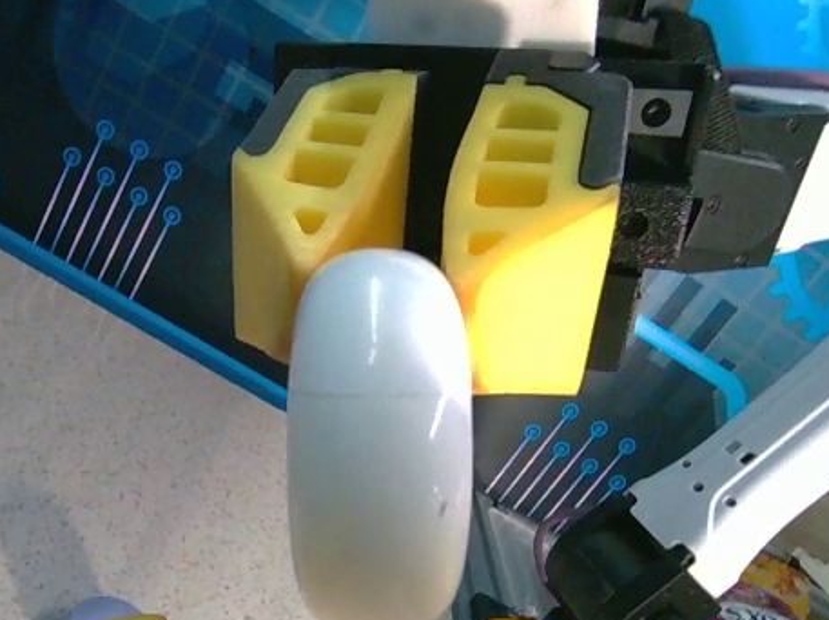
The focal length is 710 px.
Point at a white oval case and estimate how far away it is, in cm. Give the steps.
Position in the image: (380, 446)
Edges: (287, 445), (472, 445)
Size in pixels = 472 − 287 = 185 px
Real size ≈ 2.1 cm
Distance from the camera = focal length × real size ÷ size in pixels = 710 × 2.1 ÷ 185 = 8.1 cm
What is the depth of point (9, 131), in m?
0.672
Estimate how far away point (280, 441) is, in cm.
61.5
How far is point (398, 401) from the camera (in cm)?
7.7
